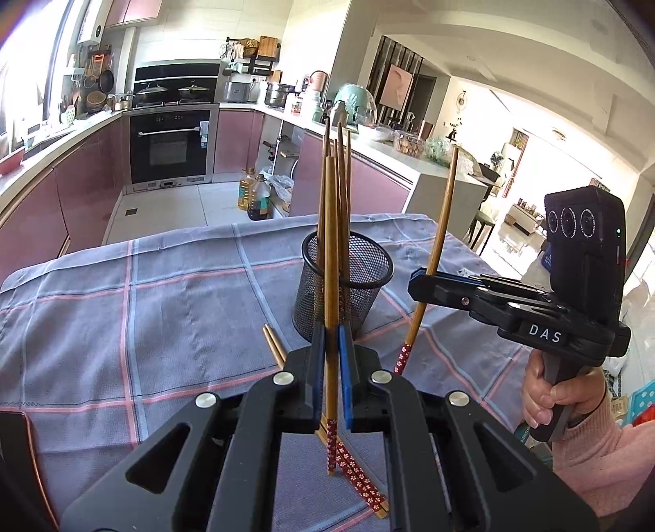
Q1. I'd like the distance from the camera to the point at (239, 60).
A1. about 1.824 m

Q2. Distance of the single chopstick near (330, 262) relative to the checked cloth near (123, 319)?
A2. about 0.249 m

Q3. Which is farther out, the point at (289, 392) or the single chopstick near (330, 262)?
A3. the single chopstick near (330, 262)

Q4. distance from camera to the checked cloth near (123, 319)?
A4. about 0.202 m

